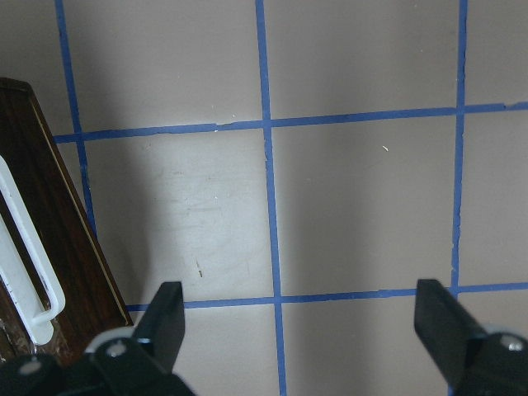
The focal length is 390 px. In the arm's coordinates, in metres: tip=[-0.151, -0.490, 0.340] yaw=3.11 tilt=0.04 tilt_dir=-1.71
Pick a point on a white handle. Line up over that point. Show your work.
White handle: at (35, 318)
Going straight down, the gripper lands at: (284, 183)
Error right in the picture ~ -0.232 m
Error up in the picture ~ -0.098 m
Picture right, in the arm's axes = (cos(yaw), sin(yaw)) = (cos(3.11), sin(3.11)) = (-1.000, 0.032)
Picture up, in the arm's axes = (-sin(yaw), cos(yaw)) = (-0.032, -1.000)
Move = error right * picture right + error up * picture up = -0.232 * (-1.000, 0.032) + (-0.098) * (-0.032, -1.000) = (0.235, 0.091) m
Goal = tip + move = (-0.151, -0.490) + (0.235, 0.091) = (0.084, -0.399) m
Distance to move = sqrt(0.235**2 + 0.091**2) = 0.252 m
Lined up already (within 0.02 m)? 0.252 >= 0.02, so no
